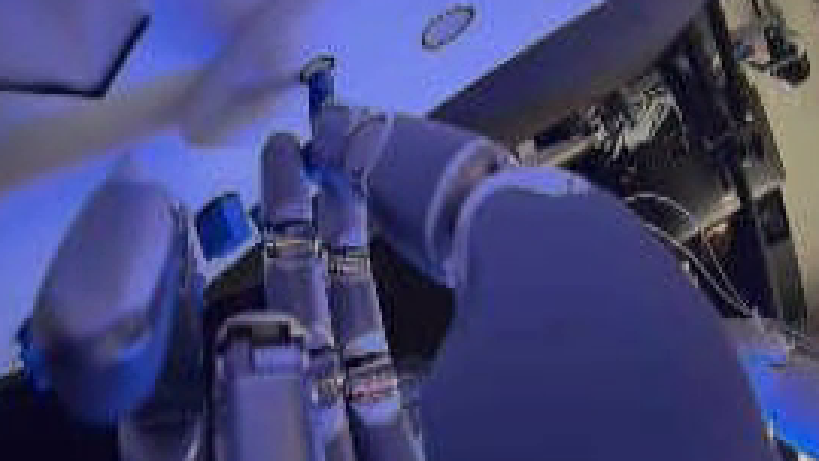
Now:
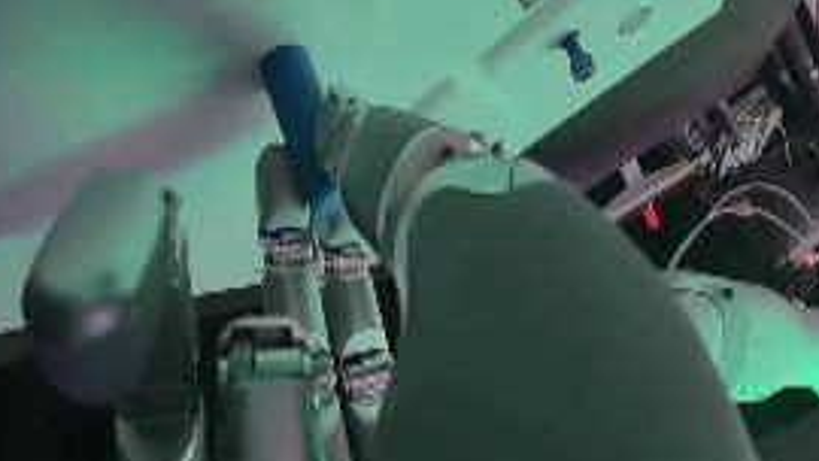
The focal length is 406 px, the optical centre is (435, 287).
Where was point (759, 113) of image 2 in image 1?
[655, 95]
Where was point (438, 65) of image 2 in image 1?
[96, 154]
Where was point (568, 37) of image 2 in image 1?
[316, 71]
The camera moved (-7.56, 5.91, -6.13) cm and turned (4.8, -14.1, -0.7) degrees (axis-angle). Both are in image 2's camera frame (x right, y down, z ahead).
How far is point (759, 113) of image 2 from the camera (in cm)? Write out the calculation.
Same point in image 1: (655, 95)
Lens distortion: too large to triangulate
Estimated depth ≈ 112.5 cm
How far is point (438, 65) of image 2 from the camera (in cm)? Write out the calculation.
Same point in image 1: (96, 154)
Lens distortion: too large to triangulate
Estimated depth ≈ 17.9 cm
